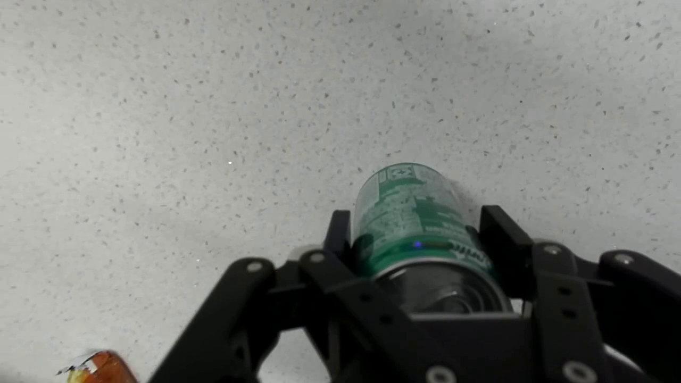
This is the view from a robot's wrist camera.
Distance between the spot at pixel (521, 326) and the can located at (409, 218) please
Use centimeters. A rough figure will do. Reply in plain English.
Straight line: 6 cm.

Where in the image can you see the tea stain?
I can't find the tea stain in this picture.

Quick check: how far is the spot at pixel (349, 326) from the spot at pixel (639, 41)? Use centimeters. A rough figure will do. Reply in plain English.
Looks like 22 cm.

